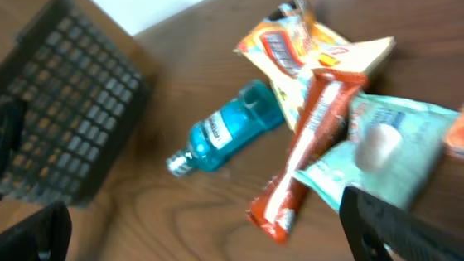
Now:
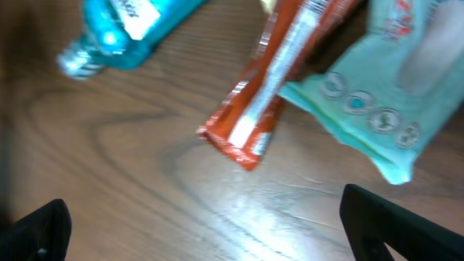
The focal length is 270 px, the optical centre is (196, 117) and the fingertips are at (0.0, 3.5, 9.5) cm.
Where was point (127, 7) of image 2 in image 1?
[213, 131]
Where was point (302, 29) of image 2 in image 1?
[304, 139]
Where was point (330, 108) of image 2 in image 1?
[321, 182]
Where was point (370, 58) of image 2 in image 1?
[341, 152]
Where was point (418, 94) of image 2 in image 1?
[370, 173]
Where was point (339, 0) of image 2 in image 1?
[323, 124]
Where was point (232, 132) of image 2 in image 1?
[266, 209]
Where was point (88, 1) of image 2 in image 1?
[193, 128]
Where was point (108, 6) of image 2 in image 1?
[203, 131]
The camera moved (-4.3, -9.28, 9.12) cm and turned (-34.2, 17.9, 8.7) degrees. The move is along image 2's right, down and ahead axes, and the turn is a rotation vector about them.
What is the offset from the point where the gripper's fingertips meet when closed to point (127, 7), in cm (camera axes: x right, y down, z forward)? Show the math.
In image 1: (213, 131)
Lens distortion: small
Without the rotation = (213, 131) rotated by (34.2, -17.9, -8.7) degrees = (108, -46)
Parallax in y = -46 − 7 = -53 px
Pixels from centre = -46 − 117 = -163 px
Depth = (focal length × move down − pixels from centre × move ahead) ÷ parallax = (270 × (-9.28) − (-163) × 9.12) ÷ (-53) = (-2505.6 − (-1486.56)) ÷ (-53) = -1019.04 ÷ (-53) = 19.2 cm
Right of the camera = (x − centre x) × depth ÷ focal length = (127 − 196) × 19.2 ÷ 270 = -4.9 cm
Down from the camera = (y − centre y) × depth ÷ focal length = (7 − 117) × 19.2 ÷ 270 = -7.8 cm
Offset = (right, down, depth) − fingertips = (-4.9, -7.8, 19.2) − (0.0, 3.5, 9.5) = (-4.9, -11.3, 9.7) cm
Would closing now pinch that exact spot? no
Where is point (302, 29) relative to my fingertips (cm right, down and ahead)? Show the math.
In image 1: (304, 139)
Lens distortion: small
Without the rotation = (304, 139) rotated by (34.2, -17.9, -8.7) degrees = (210, -44)
Parallax in x = 210 − 302 = -92 px
Pixels from centre = 210 − 196 = 14 px
Depth = (focal length × move right − pixels from centre × move ahead) ÷ parallax = (270 × (-4.3) − 14 × 9.12) ÷ (-92) = (-1161 − 127.68) ÷ (-92) = -1288.68 ÷ (-92) = 14.0 cm
Right of the camera = (x − centre x) × depth ÷ focal length = (302 − 196) × 14.0 ÷ 270 = 5.5 cm
Down from the camera = (y − centre y) × depth ÷ focal length = (29 − 117) × 14.0 ÷ 270 = -4.6 cm
Offset = (right, down, depth) − fingertips = (5.5, -4.6, 14.0) − (0.0, 3.5, 9.5) = (5.5, -8.1, 4.5) cm
Would closing now pinch that exact spot? no
